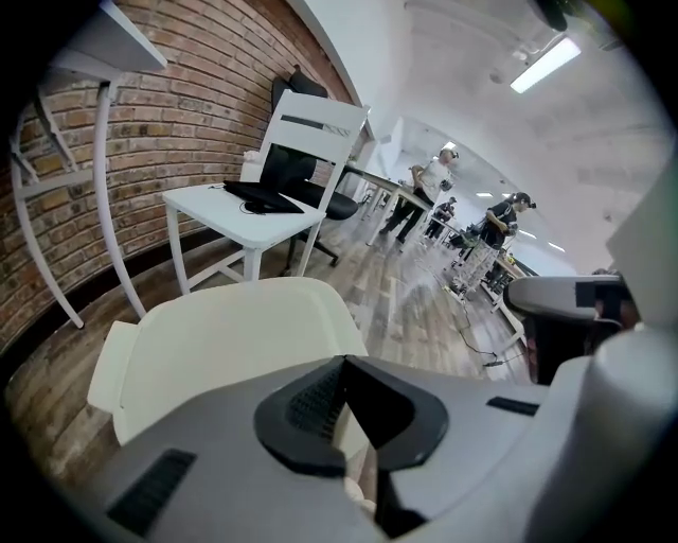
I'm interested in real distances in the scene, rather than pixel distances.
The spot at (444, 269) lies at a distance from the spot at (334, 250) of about 2.3 m.
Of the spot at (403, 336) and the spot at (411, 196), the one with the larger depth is the spot at (411, 196).
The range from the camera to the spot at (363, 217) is 2.9 m.
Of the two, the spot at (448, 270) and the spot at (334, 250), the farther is the spot at (448, 270).
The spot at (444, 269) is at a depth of 2.5 m.
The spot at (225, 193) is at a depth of 0.4 m.
